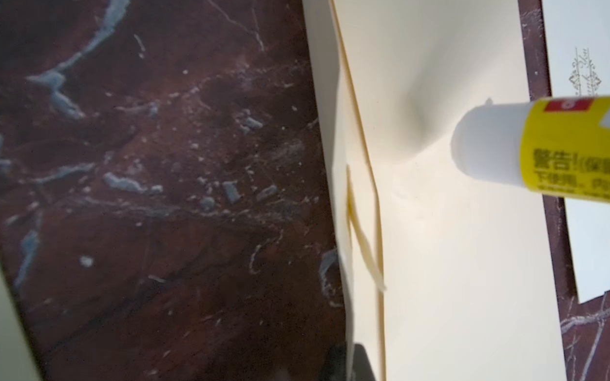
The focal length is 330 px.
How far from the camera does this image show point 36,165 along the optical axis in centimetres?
10.3

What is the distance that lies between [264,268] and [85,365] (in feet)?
0.180

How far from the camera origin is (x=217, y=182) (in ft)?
0.378

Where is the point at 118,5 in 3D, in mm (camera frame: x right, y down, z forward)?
(-58, -55, 109)

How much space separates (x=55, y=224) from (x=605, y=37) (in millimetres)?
276

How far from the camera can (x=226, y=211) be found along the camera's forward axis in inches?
4.55

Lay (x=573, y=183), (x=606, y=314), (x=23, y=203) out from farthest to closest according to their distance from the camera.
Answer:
(x=606, y=314) → (x=23, y=203) → (x=573, y=183)

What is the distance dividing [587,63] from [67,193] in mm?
247

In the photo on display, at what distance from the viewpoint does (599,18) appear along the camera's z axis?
0.559 feet

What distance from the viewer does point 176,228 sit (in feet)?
0.367

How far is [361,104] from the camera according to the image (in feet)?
0.415

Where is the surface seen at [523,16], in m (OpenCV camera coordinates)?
(0.115, -0.086, 0.155)

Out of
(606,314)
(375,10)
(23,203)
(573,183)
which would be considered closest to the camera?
(573,183)

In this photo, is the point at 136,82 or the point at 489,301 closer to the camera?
the point at 136,82

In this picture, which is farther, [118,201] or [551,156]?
[118,201]

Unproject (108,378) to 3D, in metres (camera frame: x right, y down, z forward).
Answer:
(-0.056, 0.051, 0.106)

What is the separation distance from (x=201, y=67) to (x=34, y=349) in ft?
0.294

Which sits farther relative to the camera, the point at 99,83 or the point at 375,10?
the point at 375,10

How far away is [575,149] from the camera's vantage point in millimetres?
70

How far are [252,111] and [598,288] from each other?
0.198 metres

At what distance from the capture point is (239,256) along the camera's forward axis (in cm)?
11.6

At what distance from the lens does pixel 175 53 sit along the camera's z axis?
0.370 feet
